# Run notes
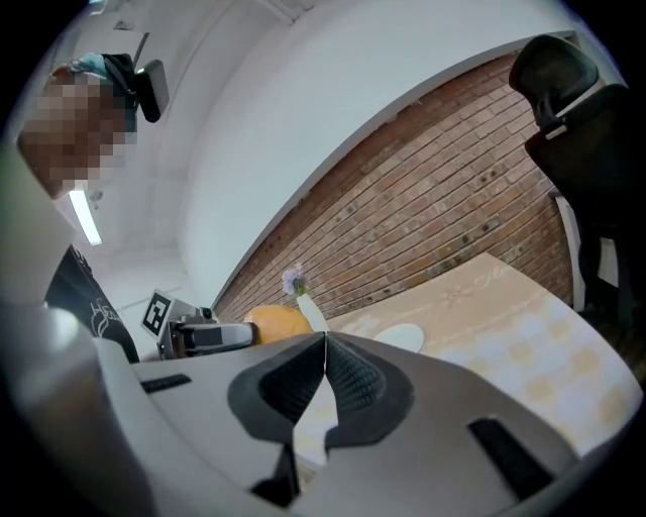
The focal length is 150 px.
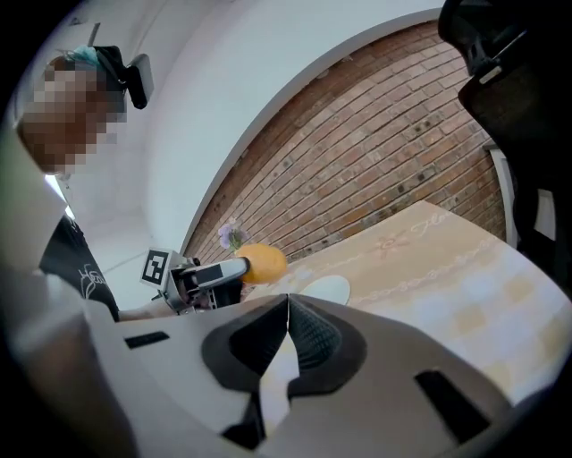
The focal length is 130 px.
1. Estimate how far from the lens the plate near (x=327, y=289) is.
303 mm
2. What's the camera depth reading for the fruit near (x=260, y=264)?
202 mm
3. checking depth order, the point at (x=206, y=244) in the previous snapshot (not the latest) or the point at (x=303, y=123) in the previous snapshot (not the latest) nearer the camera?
The point at (x=303, y=123) in the previous snapshot (not the latest)
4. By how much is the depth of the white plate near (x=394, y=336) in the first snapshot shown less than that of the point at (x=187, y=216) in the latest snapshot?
762 mm
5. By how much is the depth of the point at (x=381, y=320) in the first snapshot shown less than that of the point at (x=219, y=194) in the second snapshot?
513 mm
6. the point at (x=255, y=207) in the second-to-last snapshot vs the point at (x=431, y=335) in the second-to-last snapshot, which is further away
The point at (x=255, y=207) in the second-to-last snapshot
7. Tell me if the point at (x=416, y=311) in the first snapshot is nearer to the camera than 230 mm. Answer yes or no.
No
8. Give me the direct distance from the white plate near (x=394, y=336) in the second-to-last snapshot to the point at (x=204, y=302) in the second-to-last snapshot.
3079 mm
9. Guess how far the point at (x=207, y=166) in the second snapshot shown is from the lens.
778 mm
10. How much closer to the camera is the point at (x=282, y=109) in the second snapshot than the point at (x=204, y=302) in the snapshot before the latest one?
1684 mm
